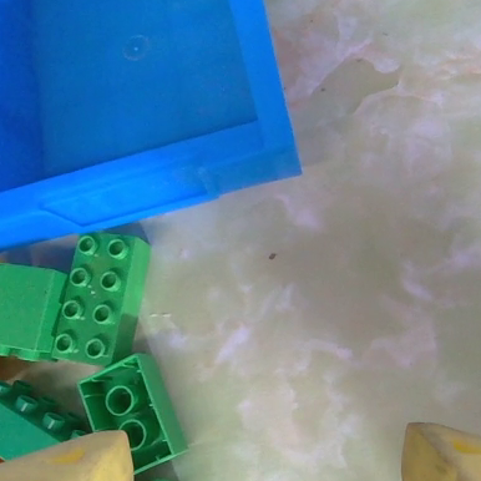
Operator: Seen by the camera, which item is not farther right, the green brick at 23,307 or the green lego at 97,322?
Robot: the green brick
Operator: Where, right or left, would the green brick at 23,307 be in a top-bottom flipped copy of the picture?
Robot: left
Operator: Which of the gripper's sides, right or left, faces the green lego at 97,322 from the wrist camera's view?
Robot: left
